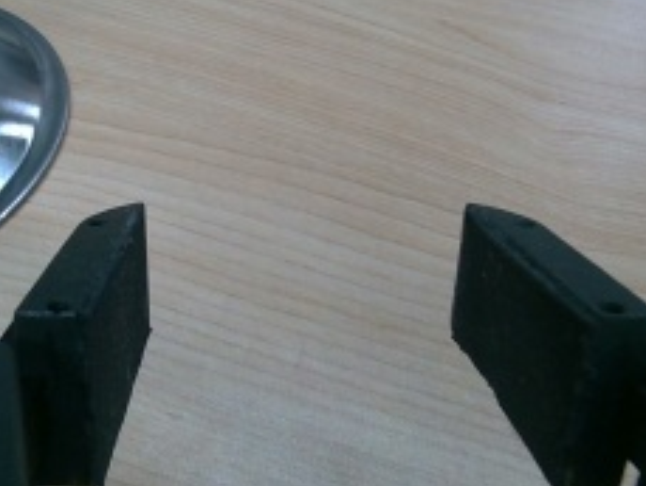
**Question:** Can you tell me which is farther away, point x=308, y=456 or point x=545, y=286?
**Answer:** point x=308, y=456

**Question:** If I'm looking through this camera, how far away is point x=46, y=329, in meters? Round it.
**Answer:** 0.07 metres

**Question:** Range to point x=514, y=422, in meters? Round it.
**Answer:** 0.09 metres

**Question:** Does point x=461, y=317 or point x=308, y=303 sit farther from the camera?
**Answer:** point x=308, y=303

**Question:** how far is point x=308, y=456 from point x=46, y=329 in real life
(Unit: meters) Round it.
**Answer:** 0.11 metres

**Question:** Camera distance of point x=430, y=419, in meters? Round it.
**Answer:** 0.17 metres

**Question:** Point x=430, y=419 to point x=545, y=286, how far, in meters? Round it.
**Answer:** 0.10 metres

